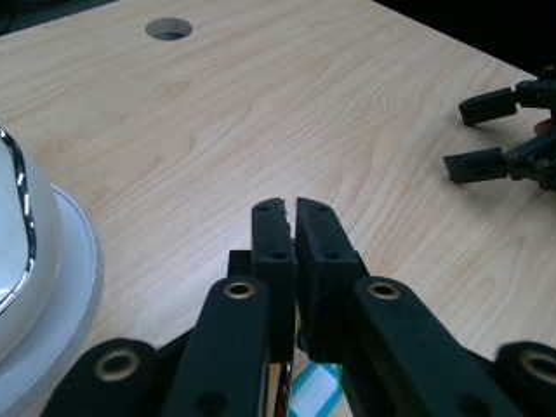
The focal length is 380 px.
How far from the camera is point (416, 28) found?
1.518ft

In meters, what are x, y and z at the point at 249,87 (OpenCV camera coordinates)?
(-0.027, -0.112, 0.349)

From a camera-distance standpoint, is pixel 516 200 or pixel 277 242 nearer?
pixel 277 242

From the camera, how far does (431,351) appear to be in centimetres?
5.8

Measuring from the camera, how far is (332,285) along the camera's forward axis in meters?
0.081

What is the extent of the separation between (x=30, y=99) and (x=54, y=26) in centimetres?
12.0

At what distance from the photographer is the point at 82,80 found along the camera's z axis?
326mm

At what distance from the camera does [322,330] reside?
0.083m

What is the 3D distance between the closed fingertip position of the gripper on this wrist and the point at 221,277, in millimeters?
126

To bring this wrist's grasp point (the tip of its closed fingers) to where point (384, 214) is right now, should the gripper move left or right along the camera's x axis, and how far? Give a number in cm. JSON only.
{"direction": "right", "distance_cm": 7.5}

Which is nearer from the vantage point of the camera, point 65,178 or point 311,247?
point 311,247

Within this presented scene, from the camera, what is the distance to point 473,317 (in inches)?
9.38

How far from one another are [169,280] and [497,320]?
0.202 meters

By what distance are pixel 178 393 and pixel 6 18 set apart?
2067 millimetres

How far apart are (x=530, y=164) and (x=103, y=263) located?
281 mm

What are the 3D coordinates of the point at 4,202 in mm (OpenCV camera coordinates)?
(-140, -3, 183)

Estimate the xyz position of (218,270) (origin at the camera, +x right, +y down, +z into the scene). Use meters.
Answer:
(-0.037, 0.038, 0.232)

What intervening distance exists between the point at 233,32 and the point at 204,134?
168mm

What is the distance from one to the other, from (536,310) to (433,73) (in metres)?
0.257

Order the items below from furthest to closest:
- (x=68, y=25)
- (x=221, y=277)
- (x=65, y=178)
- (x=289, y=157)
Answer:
(x=68, y=25), (x=289, y=157), (x=65, y=178), (x=221, y=277)

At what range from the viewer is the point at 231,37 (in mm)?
400

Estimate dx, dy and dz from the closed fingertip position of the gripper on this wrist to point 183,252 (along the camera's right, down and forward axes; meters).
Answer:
(-0.062, 0.021, 0.122)

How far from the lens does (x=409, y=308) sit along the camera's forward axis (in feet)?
0.224

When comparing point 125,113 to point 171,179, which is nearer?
point 171,179

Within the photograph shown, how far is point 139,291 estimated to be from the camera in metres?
0.217

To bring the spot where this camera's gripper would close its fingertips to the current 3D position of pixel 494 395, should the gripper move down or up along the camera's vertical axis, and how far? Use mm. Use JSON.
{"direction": "down", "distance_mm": 17}

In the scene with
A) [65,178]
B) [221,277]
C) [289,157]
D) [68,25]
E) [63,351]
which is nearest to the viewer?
[63,351]
